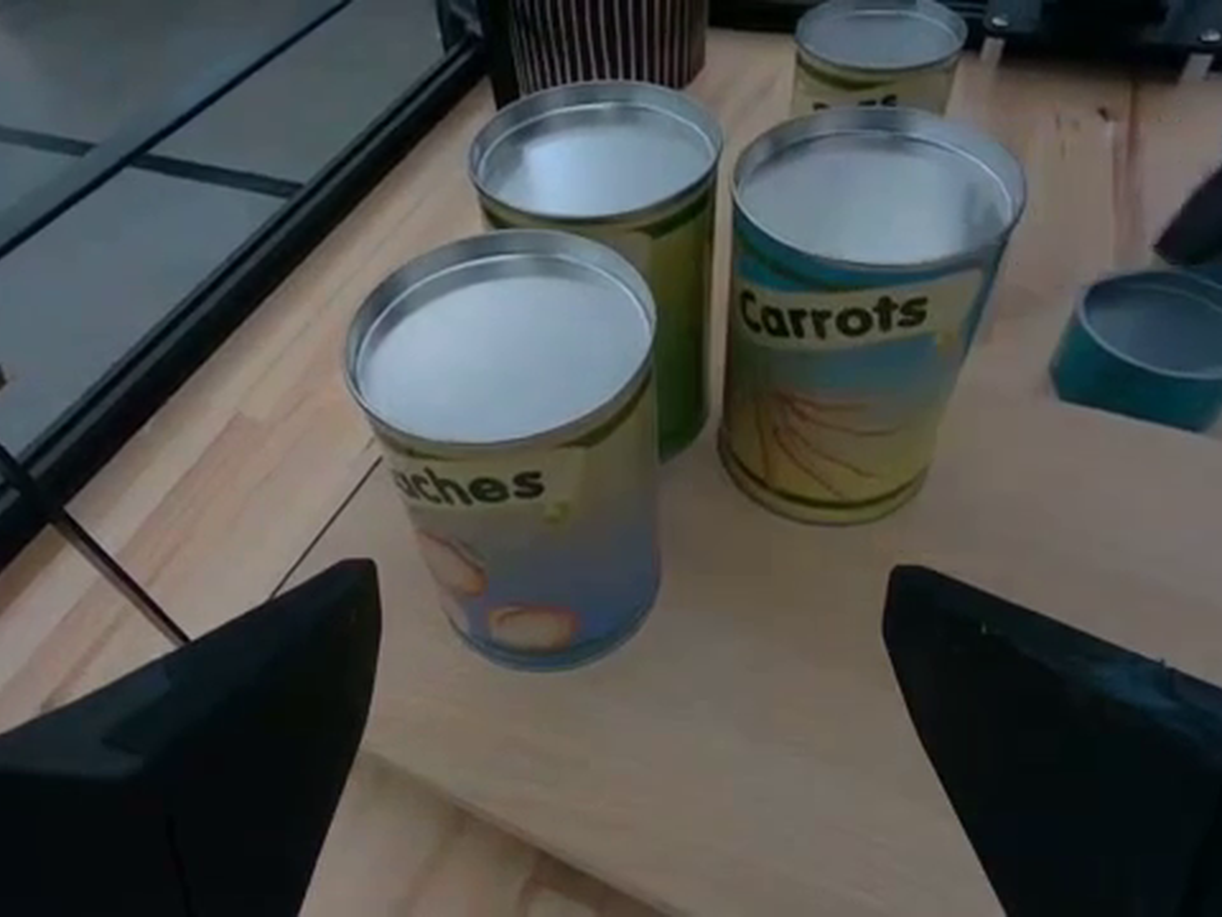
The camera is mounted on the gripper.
What size is the silver-topped can at pixel (500, 342) along its longest edge? Use a full sentence.
Taking its longest dimension, the silver-topped can at pixel (500, 342) measures about 115 mm.
Planning a pinch grasp on the silver-topped can at pixel (500, 342): how wide is it? Use a full sentence.
The width across the silver-topped can at pixel (500, 342) works out to 58 mm.
Camera distance of the silver-topped can at pixel (500, 342)? Use a full sentence.
Seen from the camera, the silver-topped can at pixel (500, 342) lies at a depth of 178 mm.
